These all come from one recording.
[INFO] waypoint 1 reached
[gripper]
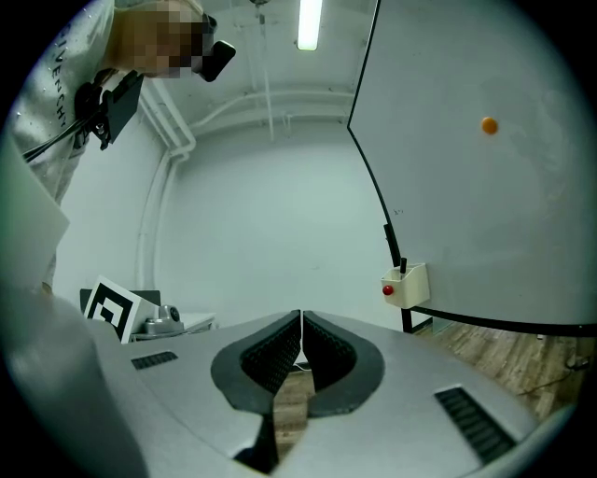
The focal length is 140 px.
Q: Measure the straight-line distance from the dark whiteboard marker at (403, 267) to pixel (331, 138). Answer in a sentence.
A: The dark whiteboard marker at (403, 267) and pixel (331, 138) are 247.6 cm apart.
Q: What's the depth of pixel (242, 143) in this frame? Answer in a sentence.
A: Seen from the camera, pixel (242, 143) lies at a depth of 197.2 cm.
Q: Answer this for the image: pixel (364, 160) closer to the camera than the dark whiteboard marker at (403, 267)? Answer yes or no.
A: No
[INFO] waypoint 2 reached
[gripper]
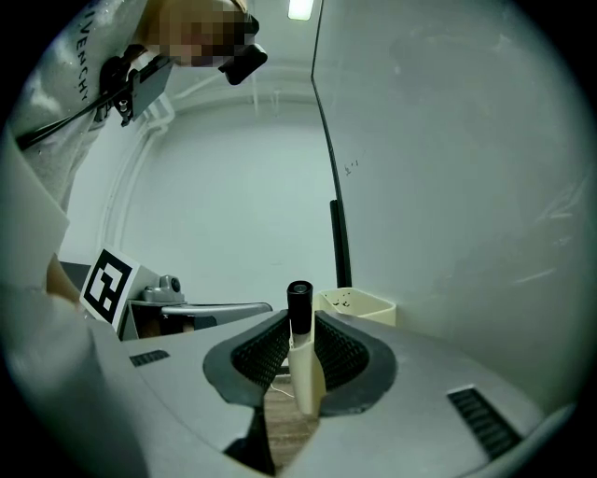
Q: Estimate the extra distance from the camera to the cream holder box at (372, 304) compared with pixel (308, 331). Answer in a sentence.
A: From the camera, the cream holder box at (372, 304) is more distant than pixel (308, 331) by 5.0 cm.
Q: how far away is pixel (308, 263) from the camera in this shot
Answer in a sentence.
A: Measured from the camera, pixel (308, 263) is 134.3 cm away.
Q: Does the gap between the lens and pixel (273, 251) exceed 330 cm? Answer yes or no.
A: No
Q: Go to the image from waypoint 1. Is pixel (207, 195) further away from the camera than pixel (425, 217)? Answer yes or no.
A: Yes
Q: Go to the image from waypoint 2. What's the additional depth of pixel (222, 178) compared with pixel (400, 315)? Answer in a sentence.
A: Compared with pixel (400, 315), pixel (222, 178) is farther from the lens by 129.6 cm.
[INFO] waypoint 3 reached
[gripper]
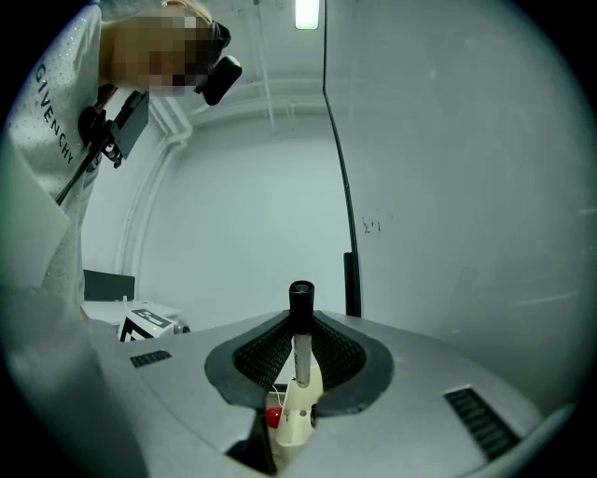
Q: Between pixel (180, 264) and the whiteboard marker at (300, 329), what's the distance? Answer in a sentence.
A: The actual distance between pixel (180, 264) and the whiteboard marker at (300, 329) is close to 183.8 cm.
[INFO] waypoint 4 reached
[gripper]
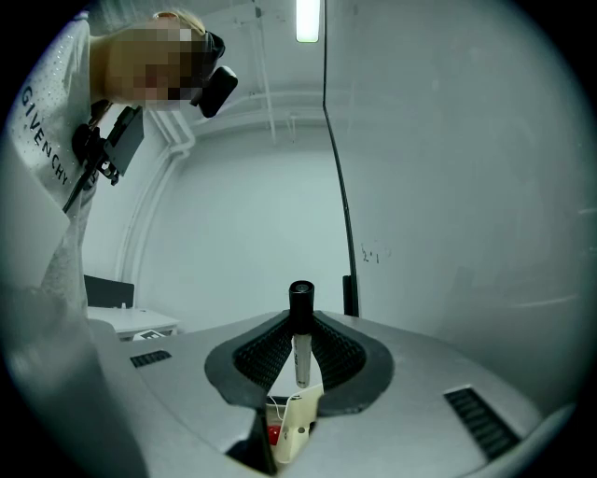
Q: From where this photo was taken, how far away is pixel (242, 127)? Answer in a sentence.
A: Relative to the camera, pixel (242, 127) sits at a depth of 192.4 cm.
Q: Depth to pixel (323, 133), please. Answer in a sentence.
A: The range from the camera to pixel (323, 133) is 194.6 cm.
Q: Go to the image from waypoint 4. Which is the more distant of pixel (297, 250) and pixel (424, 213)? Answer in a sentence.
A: Between pixel (297, 250) and pixel (424, 213), the greater distance from the camera belongs to pixel (297, 250).
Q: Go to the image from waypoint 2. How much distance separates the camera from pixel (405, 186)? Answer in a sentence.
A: Pixel (405, 186) sits 10.6 cm from the camera.
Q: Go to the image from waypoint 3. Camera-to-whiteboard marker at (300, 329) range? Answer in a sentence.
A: The distance between the lens and the whiteboard marker at (300, 329) is 9.9 cm.
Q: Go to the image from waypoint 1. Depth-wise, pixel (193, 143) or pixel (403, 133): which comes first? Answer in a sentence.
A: In the comparison between pixel (193, 143) and pixel (403, 133), the closer to the camera is pixel (403, 133).
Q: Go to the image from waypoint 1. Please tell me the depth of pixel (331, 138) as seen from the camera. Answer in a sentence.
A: The estimated depth of pixel (331, 138) from the camera is 205.9 cm.
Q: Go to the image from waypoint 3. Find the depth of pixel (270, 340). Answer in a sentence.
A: The distance between the lens and pixel (270, 340) is 7.6 cm.
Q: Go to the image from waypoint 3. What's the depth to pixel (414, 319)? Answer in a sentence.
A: The scene depth at pixel (414, 319) is 8.2 cm.
